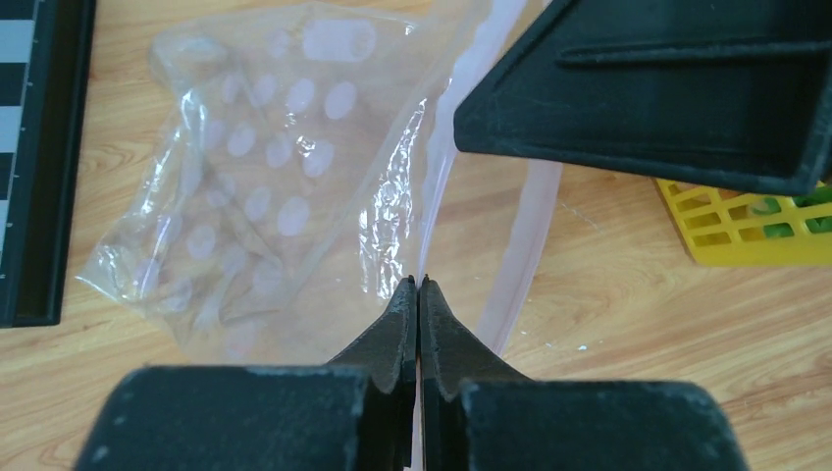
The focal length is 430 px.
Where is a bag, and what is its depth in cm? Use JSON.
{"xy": [258, 252], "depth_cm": 32.1}
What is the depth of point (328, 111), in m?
0.344
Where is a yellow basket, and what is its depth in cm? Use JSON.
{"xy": [744, 230], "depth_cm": 27.4}
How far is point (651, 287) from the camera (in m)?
0.335
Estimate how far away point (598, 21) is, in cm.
9.2
